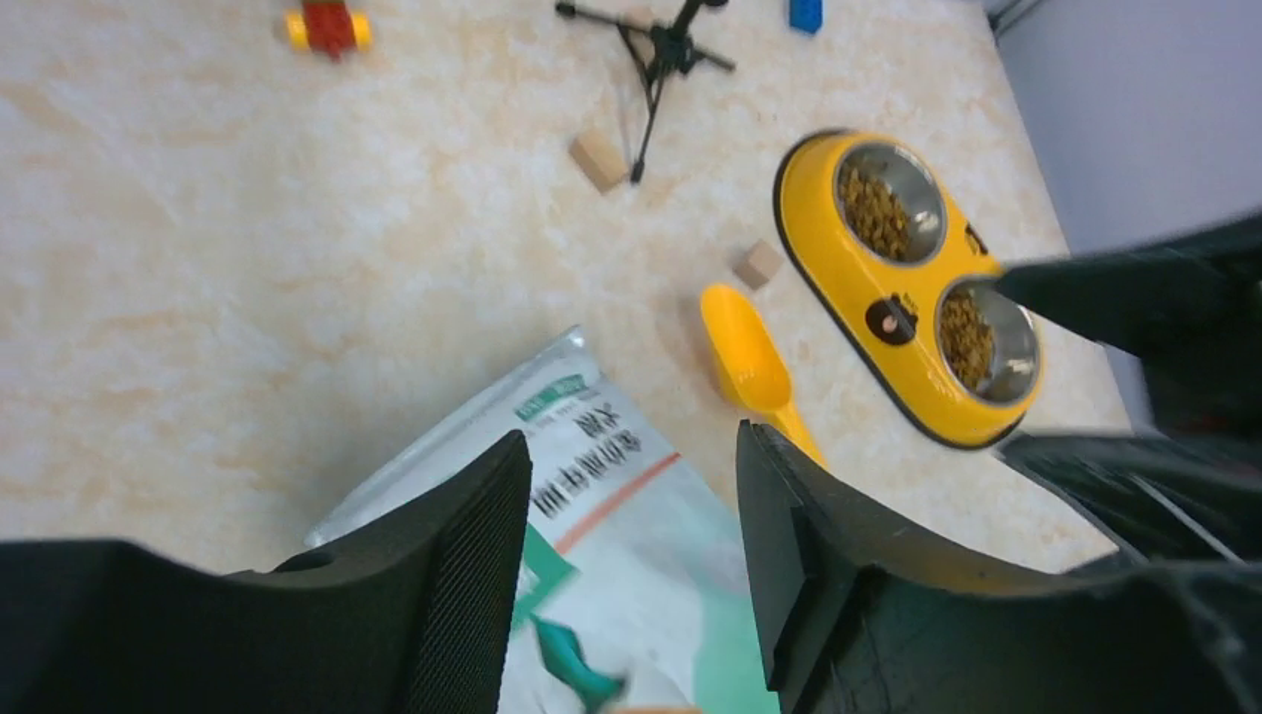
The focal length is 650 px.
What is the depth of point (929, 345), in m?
0.620
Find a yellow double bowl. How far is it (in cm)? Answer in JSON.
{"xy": [883, 293], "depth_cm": 61.7}
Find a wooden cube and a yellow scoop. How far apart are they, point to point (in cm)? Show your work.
Wooden cube: pixel (597, 156), depth ≈ 56.7 cm
Yellow scoop: pixel (755, 383), depth ≈ 54.9 cm
Gap in the image plane ≈ 24.1 cm
Depth gap = 56.7 - 54.9 = 1.8 cm
Distance = √(gap in the image plane² + depth gap²) = √(24.1² + 1.8²) = 24.2 cm
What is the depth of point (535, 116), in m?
0.583
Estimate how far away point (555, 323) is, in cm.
54.4
